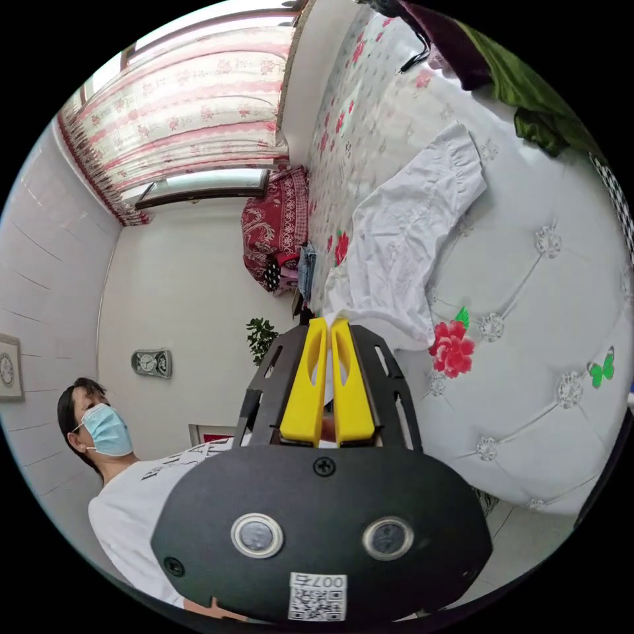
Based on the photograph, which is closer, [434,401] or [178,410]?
[434,401]

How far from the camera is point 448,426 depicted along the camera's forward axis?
0.237 meters

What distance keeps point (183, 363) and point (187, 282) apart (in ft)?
3.279

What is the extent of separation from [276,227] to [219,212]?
4.051ft

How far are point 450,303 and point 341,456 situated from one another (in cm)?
31.0

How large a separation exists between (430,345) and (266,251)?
1.757 metres

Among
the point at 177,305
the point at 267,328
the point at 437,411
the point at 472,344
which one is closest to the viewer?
the point at 472,344

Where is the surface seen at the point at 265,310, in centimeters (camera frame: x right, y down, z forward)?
(-63.9, -17.3, 220.6)

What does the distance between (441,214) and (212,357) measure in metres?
2.341

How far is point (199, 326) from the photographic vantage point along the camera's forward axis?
197.4 centimetres

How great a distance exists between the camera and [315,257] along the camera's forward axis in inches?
52.10

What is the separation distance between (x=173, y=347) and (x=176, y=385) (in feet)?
1.518

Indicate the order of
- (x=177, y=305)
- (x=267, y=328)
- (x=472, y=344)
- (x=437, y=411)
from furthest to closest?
1. (x=177, y=305)
2. (x=267, y=328)
3. (x=437, y=411)
4. (x=472, y=344)

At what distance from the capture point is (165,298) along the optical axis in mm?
1878

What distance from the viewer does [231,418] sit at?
1.947 metres

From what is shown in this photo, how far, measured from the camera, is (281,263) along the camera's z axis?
168.3 centimetres

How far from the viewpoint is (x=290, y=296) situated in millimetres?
2276

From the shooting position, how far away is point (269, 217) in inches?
66.81

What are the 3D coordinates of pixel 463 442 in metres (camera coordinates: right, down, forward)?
(0.226, 0.183, 0.200)

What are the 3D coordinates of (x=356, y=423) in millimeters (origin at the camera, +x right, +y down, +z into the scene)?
(14, 36, 62)

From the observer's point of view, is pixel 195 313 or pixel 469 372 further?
pixel 195 313

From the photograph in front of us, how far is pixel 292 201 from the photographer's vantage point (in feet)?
5.687

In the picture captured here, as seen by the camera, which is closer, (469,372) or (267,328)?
(469,372)
